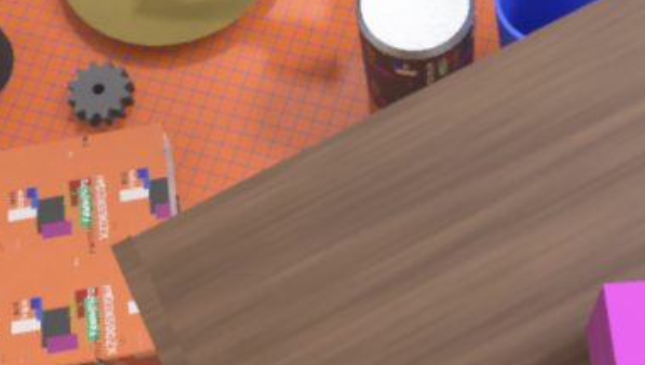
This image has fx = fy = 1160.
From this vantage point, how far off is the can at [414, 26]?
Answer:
70.2 centimeters
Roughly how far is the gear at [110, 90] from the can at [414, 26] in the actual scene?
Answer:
23.7 centimeters
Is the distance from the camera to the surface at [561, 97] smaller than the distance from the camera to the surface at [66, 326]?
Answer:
yes
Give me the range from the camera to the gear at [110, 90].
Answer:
81.6 centimeters
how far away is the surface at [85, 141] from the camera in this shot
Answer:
78.1 centimeters
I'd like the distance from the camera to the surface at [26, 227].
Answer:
76.4 centimeters
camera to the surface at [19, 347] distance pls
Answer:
73.5 centimeters
